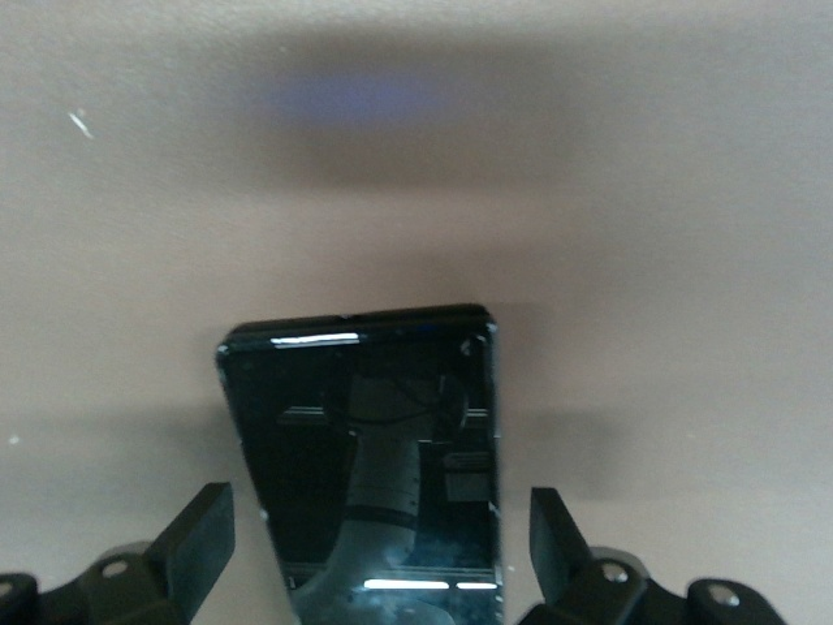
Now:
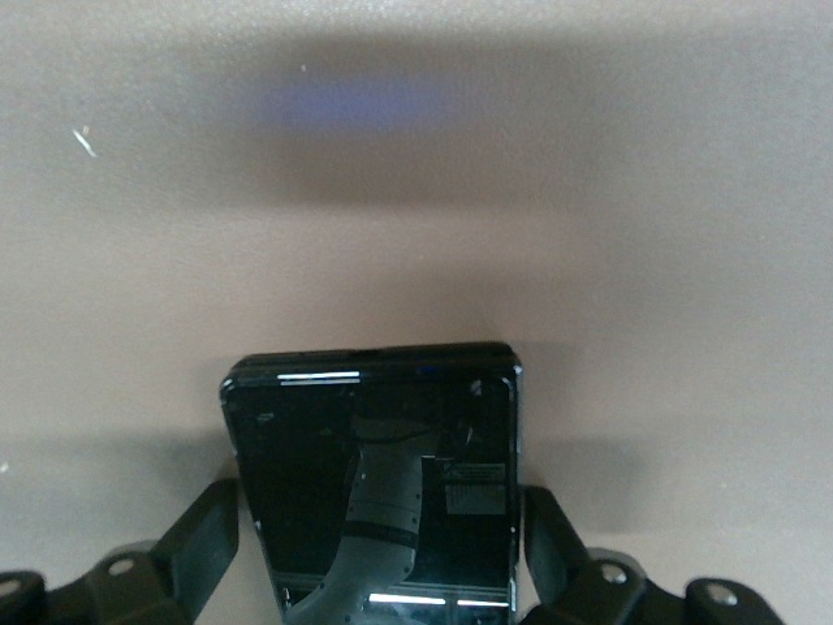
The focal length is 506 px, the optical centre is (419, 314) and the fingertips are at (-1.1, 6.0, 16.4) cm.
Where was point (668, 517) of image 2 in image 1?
[647, 485]
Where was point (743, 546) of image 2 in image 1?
[721, 511]
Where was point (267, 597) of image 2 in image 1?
[274, 580]
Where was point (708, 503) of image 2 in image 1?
[685, 469]
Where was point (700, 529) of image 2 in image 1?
[679, 496]
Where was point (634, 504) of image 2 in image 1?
[614, 473]
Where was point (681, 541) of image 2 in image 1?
[661, 508]
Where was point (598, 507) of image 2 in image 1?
[578, 476]
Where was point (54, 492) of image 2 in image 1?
[62, 462]
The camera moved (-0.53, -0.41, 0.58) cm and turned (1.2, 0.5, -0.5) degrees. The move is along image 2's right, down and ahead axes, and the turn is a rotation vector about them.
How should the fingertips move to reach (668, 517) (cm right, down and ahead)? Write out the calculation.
Match in image 1: (647, 485)
Lens distortion: small
Without the rotation = (647, 485) rotated by (-1.2, -0.5, 0.5) degrees = (642, 498)
Disparity in x = 642 - 668 = -26 px
Pixels from centre = 642 - 419 = 223 px
Depth = (focal length · move right - pixels from centre · move ahead) / disparity = (506 · (-0.53) - 223 · 0.58) / (-26) = (-268.18 - 129.34) / (-26) = -397.52 / (-26) = 15.3 cm
Right of the camera = (x - centre x) · depth / focal length = (668 - 419) · 15.3 / 506 = 7.5 cm
Down from the camera = (y - centre y) · depth / focal length = (517 - 314) · 15.3 / 506 = 6.1 cm
Offset = (right, down, depth) - fingertips = (7.5, 6.1, 15.3) - (-1.1, 6.0, 16.4) = (8.6, 0.1, -1.1) cm
Between the fingers? no
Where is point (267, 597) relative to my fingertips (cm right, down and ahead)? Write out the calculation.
Match in image 1: (274, 580)
Lens distortion: small
Without the rotation = (274, 580) rotated by (-1.2, -0.5, 0.5) degrees = (265, 593)
Disparity in y = 593 - 597 = -4 px, too small to triangulate
Depth by eye ≈ 16.4 cm
Right of the camera = (x - centre x) · depth / focal length = (267 - 419) · 16.4 / 506 = -4.9 cm
Down from the camera = (y - centre y) · depth / focal length = (597 - 314) · 16.4 / 506 = 9.2 cm
Offset = (right, down, depth) - fingertips = (-4.9, 9.2, 16.4) - (-1.1, 6.0, 16.4) = (-3.8, 3.2, 0.0) cm
Between the fingers? no
